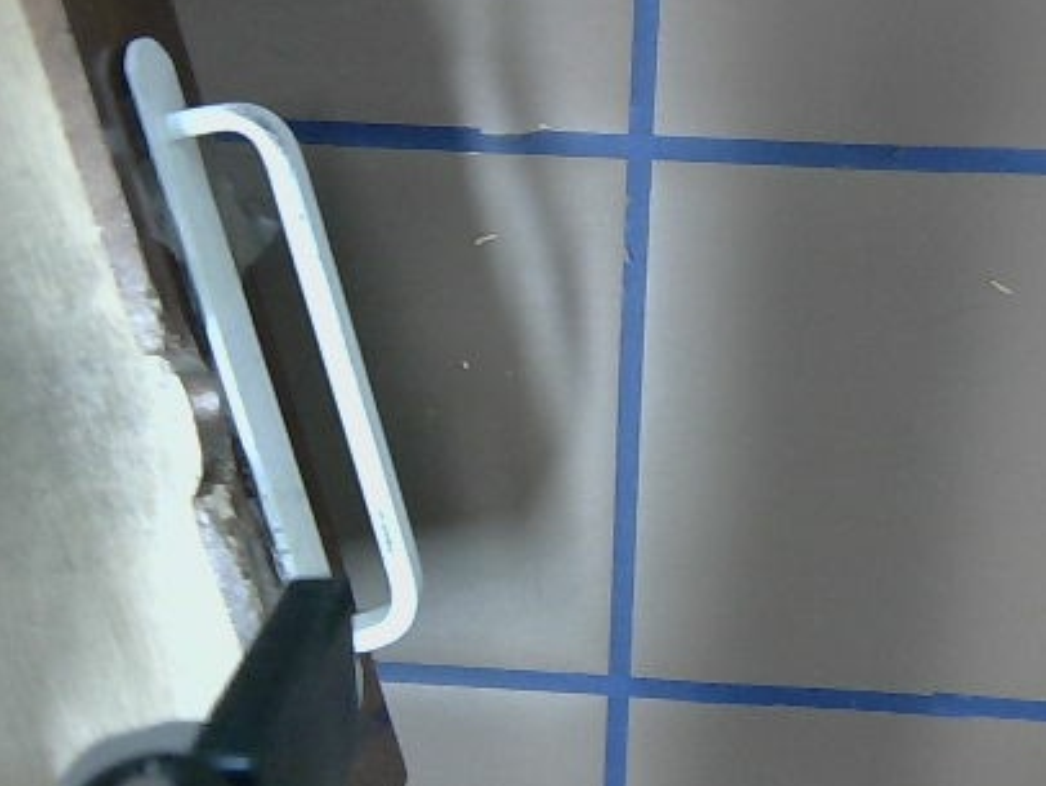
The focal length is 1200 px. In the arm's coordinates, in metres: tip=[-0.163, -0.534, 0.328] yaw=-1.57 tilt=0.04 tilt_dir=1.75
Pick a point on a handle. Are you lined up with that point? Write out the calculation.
Handle: pixel (171, 122)
Spot straight below the gripper: (709, 229)
Error right in the image: about -0.143 m
Error up in the image: about 0.053 m
Image right, in the arm's axes = (cos(yaw), sin(yaw)) = (cos(-1.57), sin(-1.57)) = (0.001, -1.000)
Image up, in the arm's axes = (-sin(yaw), cos(yaw)) = (1.000, 0.001)
Move = error right * image right + error up * image up = -0.143 * (0.001, -1.000) + 0.053 * (1.000, 0.001) = (0.053, 0.143) m
Goal = tip + move = (-0.163, -0.534) + (0.053, 0.143) = (-0.110, -0.391) m
Length of the move = sqrt(0.053^2 + 0.143^2) = 0.153 m
Lined up (within 0.02 m)? 0.153 >= 0.02, so no
